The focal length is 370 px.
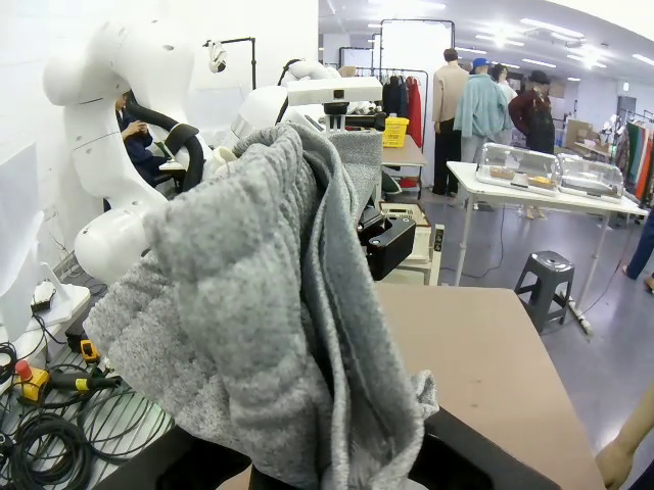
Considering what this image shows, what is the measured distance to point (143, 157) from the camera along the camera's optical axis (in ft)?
8.240

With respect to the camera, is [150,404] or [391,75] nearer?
[150,404]

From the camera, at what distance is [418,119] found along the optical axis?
387.5 cm

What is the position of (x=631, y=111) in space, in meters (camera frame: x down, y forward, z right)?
(-2.687, 4.787, 5.656)

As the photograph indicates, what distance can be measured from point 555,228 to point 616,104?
162.74 inches

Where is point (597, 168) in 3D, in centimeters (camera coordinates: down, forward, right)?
(-47.5, 159.5, 147.4)

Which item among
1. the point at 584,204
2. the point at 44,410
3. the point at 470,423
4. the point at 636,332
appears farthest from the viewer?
the point at 636,332

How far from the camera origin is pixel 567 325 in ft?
6.721

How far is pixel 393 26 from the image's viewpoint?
3.955 m

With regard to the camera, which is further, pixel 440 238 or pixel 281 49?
pixel 281 49

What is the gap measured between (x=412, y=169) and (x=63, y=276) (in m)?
4.013

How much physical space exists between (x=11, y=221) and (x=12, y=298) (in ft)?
0.686

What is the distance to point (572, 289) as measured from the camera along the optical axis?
2.442 metres

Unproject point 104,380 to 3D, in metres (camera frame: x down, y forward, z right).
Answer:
(0.259, 0.641, -0.463)

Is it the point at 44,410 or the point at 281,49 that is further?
the point at 281,49

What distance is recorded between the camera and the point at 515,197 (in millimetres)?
1580

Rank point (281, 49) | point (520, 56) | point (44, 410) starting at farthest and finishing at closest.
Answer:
point (520, 56), point (281, 49), point (44, 410)

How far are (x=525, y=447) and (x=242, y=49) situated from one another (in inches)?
106.90

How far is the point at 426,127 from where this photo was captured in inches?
167.40

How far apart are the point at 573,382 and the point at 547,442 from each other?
1.592m

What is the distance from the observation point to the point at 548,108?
324.9cm

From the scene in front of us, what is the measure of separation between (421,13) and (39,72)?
17.293ft

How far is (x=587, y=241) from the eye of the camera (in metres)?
3.247
